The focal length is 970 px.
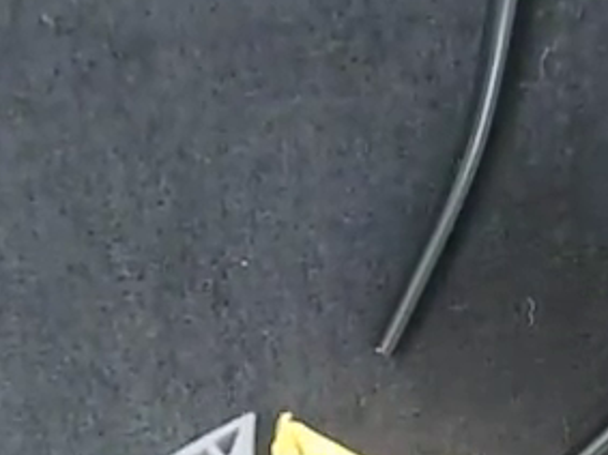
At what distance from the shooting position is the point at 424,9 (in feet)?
0.493

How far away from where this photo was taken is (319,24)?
0.152 meters

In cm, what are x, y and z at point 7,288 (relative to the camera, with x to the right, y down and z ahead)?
(-4.8, 1.0, 15.8)

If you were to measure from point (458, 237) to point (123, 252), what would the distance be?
0.053 m

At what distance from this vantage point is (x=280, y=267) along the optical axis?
0.508 feet

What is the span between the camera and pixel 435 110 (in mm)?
151

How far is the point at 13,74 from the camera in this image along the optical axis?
0.511 ft

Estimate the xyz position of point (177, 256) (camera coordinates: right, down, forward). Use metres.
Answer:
(-0.020, 0.005, 0.156)

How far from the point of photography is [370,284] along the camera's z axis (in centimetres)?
15.4

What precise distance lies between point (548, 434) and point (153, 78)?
0.084 metres

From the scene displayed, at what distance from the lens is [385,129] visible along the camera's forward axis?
0.152 metres

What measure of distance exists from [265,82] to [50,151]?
36mm

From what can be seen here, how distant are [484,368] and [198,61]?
6.6 cm

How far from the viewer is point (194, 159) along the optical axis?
155mm

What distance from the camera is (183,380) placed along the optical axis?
15.7 cm

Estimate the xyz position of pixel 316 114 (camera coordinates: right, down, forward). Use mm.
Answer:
(2, -17, 153)

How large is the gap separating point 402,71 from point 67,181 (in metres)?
0.055
